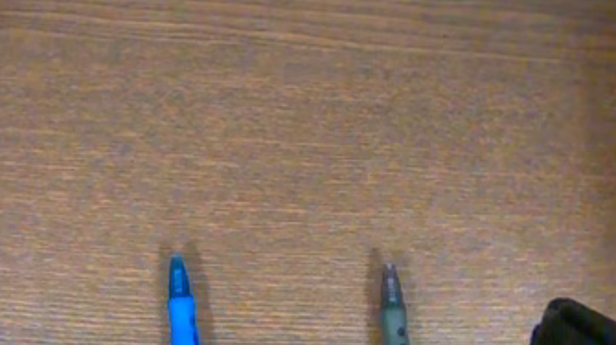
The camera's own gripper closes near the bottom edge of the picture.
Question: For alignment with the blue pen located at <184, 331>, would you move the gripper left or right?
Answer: left

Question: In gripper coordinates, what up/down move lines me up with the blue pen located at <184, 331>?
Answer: 4.4 inches down

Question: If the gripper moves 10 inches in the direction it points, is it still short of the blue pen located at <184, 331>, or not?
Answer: no

